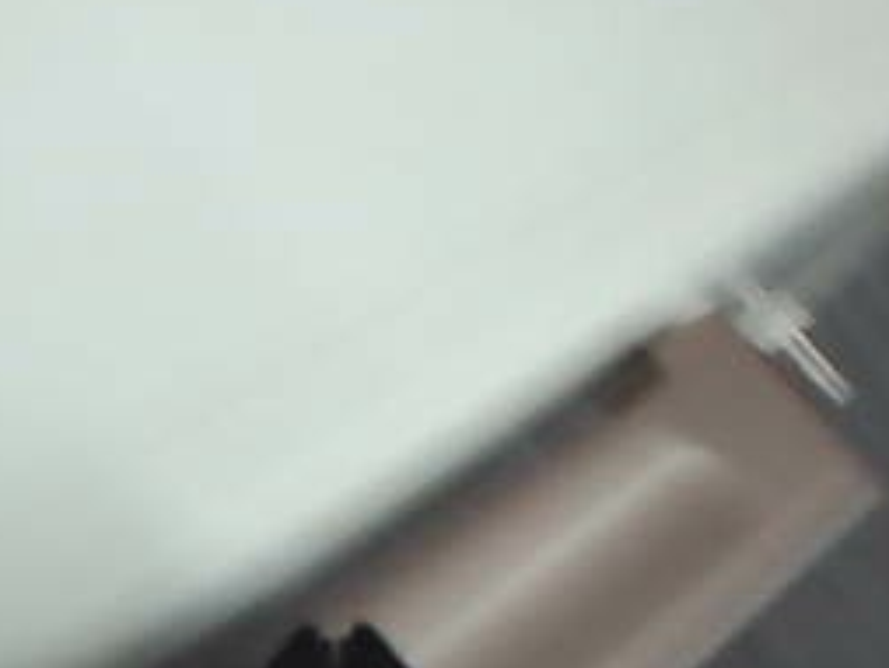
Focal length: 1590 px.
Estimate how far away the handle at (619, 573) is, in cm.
13.7
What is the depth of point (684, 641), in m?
0.140
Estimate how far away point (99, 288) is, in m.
0.128
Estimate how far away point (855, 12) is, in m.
0.179
